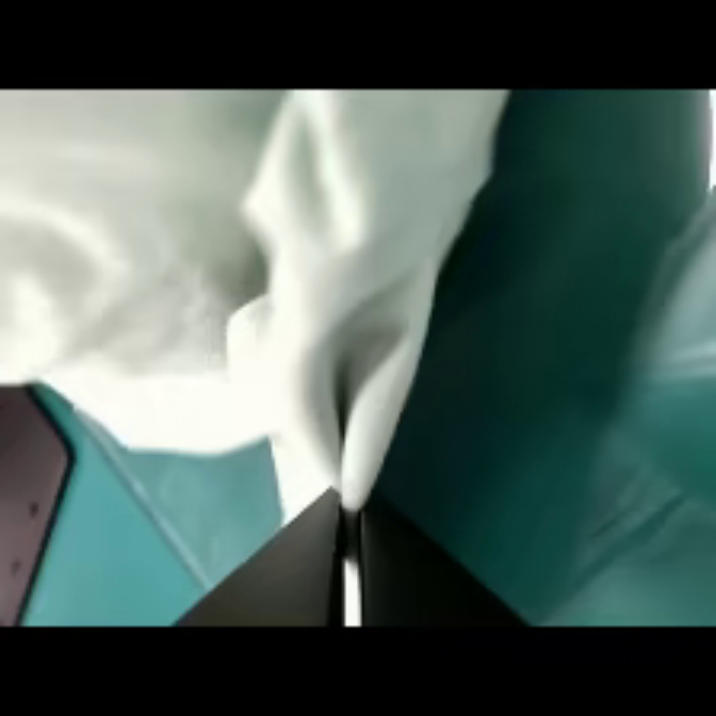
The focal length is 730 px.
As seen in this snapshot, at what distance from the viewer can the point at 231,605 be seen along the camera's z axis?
0.356 ft

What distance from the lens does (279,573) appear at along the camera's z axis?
0.392 ft

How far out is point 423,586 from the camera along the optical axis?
0.393 feet

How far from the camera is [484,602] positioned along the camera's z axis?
113mm

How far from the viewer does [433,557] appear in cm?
12.8

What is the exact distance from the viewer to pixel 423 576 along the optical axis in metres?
0.122

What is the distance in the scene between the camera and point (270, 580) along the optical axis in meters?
0.117

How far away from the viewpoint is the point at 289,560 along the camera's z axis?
12.4 centimetres
